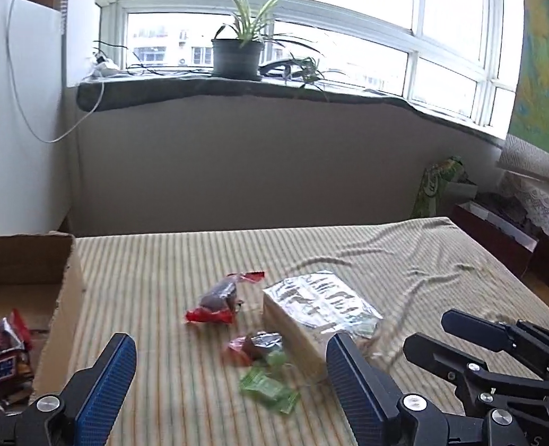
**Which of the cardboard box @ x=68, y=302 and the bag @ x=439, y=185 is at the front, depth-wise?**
the cardboard box

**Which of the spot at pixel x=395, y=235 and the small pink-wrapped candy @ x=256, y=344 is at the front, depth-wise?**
the small pink-wrapped candy @ x=256, y=344

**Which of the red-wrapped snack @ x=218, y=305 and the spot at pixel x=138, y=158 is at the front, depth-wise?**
the red-wrapped snack @ x=218, y=305

